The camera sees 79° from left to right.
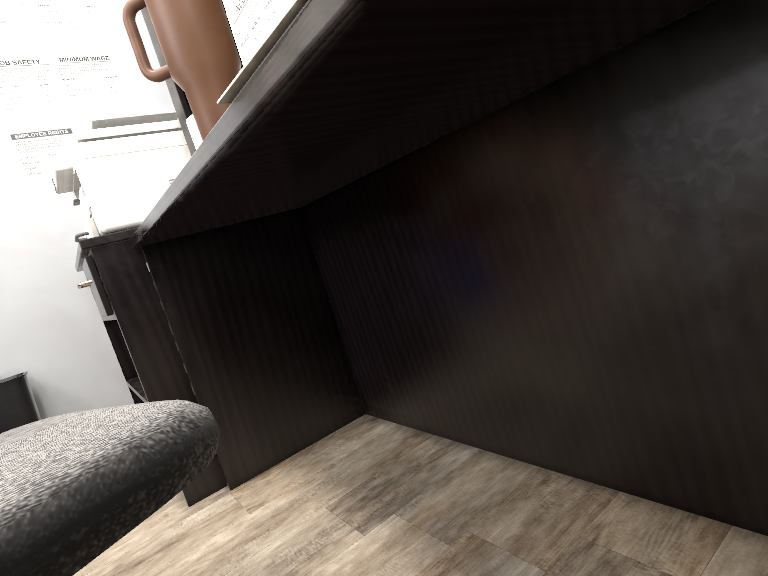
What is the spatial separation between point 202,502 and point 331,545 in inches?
21.68

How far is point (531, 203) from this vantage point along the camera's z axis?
83.0cm

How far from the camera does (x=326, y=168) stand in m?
0.907

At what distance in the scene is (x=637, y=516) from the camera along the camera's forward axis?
80.2 centimetres

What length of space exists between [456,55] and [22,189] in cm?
197.5

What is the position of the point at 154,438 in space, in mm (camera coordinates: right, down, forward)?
(-208, 137, 426)

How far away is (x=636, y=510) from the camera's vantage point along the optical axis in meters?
0.816

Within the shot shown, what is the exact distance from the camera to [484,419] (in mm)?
1119

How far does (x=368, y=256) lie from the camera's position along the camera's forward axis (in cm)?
129.5

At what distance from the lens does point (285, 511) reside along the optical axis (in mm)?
1154

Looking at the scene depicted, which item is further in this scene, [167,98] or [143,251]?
[167,98]

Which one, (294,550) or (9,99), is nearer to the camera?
(294,550)

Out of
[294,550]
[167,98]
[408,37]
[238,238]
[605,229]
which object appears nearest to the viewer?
[408,37]

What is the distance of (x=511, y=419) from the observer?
104.4 cm

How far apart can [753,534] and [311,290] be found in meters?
1.202

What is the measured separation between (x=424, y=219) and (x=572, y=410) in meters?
0.502

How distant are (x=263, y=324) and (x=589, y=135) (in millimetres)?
1051

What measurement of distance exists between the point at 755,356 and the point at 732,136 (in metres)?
0.291

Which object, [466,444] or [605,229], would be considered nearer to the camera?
[605,229]

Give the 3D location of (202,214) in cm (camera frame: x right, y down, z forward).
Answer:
(-39.4, -15.9, 101.9)

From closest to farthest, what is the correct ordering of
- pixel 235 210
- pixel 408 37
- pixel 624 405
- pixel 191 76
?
pixel 408 37 < pixel 191 76 < pixel 624 405 < pixel 235 210

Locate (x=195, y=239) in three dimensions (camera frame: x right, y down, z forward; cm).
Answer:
(-53.8, -13.8, 134.1)

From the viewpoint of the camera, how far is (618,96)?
2.173 feet
